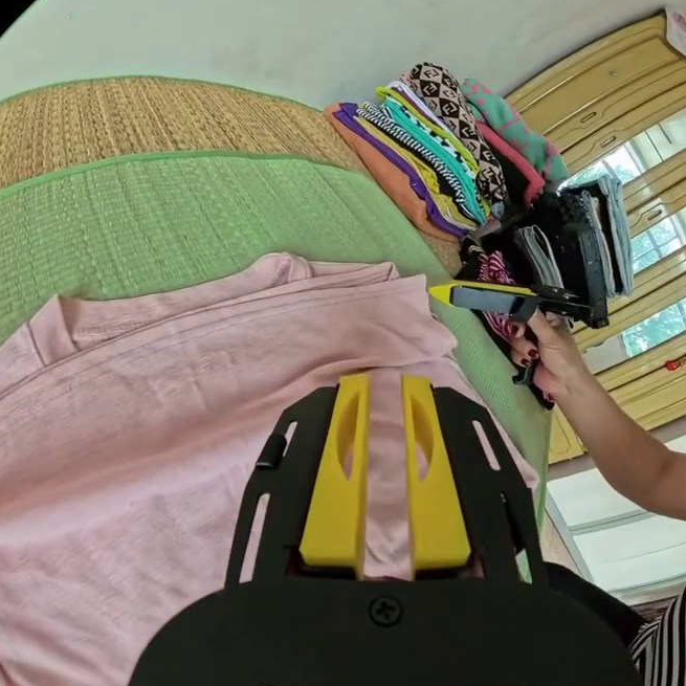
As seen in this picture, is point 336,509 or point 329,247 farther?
point 329,247

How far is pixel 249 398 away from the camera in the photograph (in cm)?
20.0

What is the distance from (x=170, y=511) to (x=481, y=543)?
160 millimetres

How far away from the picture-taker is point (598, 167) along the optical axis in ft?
2.50

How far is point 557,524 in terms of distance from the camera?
4.540ft

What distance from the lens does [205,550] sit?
130 millimetres

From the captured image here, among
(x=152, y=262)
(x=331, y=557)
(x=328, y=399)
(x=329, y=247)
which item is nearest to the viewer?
(x=331, y=557)

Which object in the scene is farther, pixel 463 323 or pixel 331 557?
pixel 463 323

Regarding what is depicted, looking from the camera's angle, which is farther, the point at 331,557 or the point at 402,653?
the point at 331,557

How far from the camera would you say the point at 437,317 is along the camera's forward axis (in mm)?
430

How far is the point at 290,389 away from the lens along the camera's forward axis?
22.3 centimetres

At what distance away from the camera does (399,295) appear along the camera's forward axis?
1.237 ft

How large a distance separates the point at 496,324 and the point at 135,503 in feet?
2.01

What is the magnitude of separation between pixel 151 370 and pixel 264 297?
114mm

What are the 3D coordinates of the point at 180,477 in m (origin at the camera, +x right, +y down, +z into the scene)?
(-0.097, 0.073, 0.147)

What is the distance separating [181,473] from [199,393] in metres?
0.05

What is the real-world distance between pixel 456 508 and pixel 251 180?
39.5cm

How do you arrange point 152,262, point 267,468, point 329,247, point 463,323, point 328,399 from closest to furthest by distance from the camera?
1. point 267,468
2. point 328,399
3. point 152,262
4. point 329,247
5. point 463,323

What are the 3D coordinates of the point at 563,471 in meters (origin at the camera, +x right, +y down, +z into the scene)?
(1.298, 0.727, 1.304)

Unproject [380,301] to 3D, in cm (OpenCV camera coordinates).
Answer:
(4.4, -5.1, 35.2)

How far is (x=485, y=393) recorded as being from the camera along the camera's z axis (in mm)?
416

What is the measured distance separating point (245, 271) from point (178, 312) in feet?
0.25

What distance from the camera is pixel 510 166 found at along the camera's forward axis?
2.377 ft
